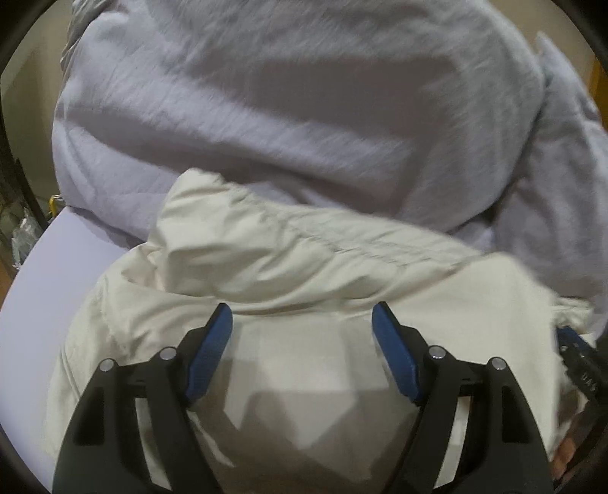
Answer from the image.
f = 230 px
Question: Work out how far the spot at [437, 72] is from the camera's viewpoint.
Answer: 10 cm

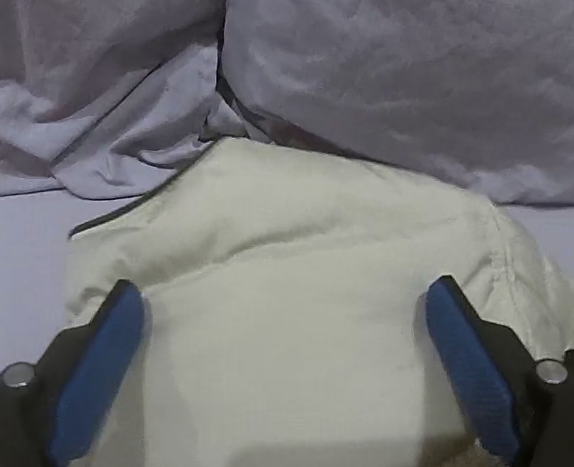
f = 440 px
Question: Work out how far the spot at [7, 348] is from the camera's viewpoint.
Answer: 19 cm

